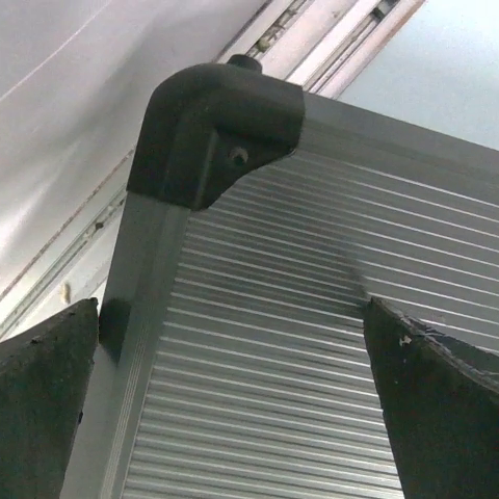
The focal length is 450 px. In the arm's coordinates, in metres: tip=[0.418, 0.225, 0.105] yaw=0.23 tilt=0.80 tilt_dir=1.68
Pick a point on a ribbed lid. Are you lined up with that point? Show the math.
Ribbed lid: at (418, 270)
Going straight down, the gripper lands at: (232, 307)
Offset right in the image ≈ 0.064 m
Offset up in the image ≈ 0.012 m
Image right, in the arm's axes = (cos(yaw), sin(yaw)) = (cos(0.23), sin(0.23)) = (0.974, 0.228)
Image up, in the arm's axes = (-sin(yaw), cos(yaw)) = (-0.228, 0.974)
Move = offset right × image right + offset up × image up = 0.064 × (0.974, 0.228) + 0.012 × (-0.228, 0.974) = (0.060, 0.026) m
Target = tip + move = (0.418, 0.225) + (0.060, 0.026) = (0.478, 0.251) m
Distance to move = √(0.060² + 0.026²) = 0.065 m
Lined up (within 0.02 m)? 0.065 ≥ 0.02, so no
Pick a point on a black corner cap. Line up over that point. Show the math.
Black corner cap: at (214, 131)
Going straight down, the gripper lands at: (232, 307)
Offset right in the image ≈ -0.005 m
Offset up in the image ≈ 0.058 m
Image right, in the arm's axes = (cos(yaw), sin(yaw)) = (cos(0.23), sin(0.23)) = (0.974, 0.228)
Image up, in the arm's axes = (-sin(yaw), cos(yaw)) = (-0.228, 0.974)
Move = offset right × image right + offset up × image up = -0.005 × (0.974, 0.228) + 0.058 × (-0.228, 0.974) = (-0.018, 0.055) m
Target = tip + move = (0.418, 0.225) + (-0.018, 0.055) = (0.400, 0.280) m
Distance to move = √((-0.018)² + 0.055²) = 0.058 m
Lined up already (within 0.02 m)? 0.058 ≥ 0.02, so no
